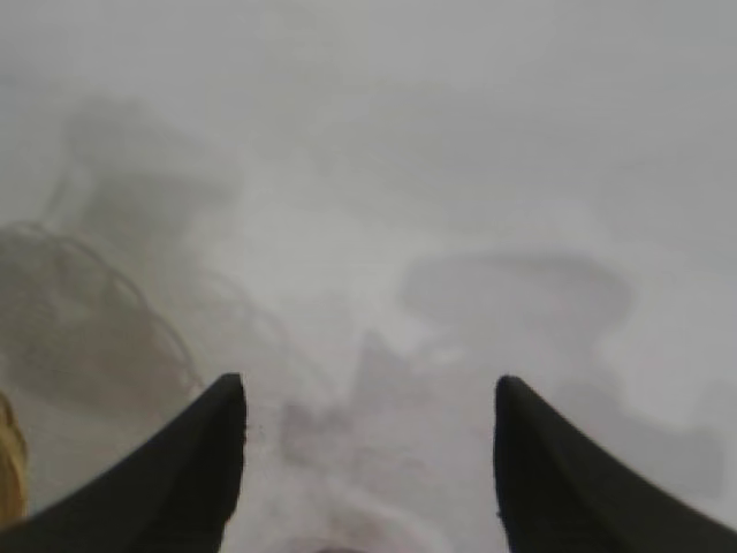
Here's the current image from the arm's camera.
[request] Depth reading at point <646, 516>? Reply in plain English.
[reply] Somewhere near 7.3 cm.
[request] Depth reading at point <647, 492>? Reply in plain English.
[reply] Somewhere near 8.0 cm.
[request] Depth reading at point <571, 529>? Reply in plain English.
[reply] Somewhere near 8.2 cm.
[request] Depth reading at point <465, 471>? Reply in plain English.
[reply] Somewhere near 22.3 cm.
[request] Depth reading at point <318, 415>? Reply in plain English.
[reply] Somewhere near 24.0 cm.
